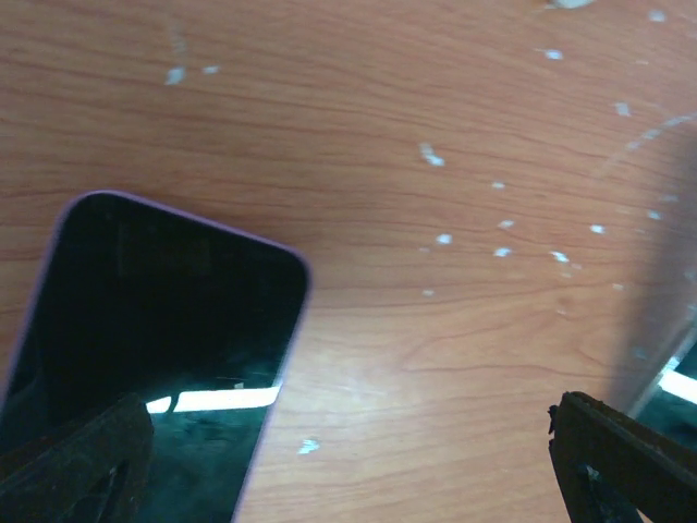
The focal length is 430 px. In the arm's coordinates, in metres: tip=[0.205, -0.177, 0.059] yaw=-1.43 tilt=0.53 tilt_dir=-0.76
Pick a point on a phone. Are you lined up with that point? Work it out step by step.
Phone: pixel (170, 307)
Where the gripper would land: (294, 360)
Gap right in the image ≈ -0.036 m
Gap up in the image ≈ 0.020 m
Image right, in the arm's axes = (cos(yaw), sin(yaw)) = (cos(-1.43), sin(-1.43)) = (0.140, -0.990)
Image up, in the arm's axes = (-sin(yaw), cos(yaw)) = (0.990, 0.140)
Move = gap right * image right + gap up * image up = -0.036 * (0.140, -0.990) + 0.020 * (0.990, 0.140) = (0.015, 0.038) m
Target = tip + move = (0.205, -0.177) + (0.015, 0.038) = (0.220, -0.139) m
Length of the move = sqrt(0.015^2 + 0.038^2) = 0.041 m
Lined up (within 0.02 m)? 0.041 >= 0.02, so no
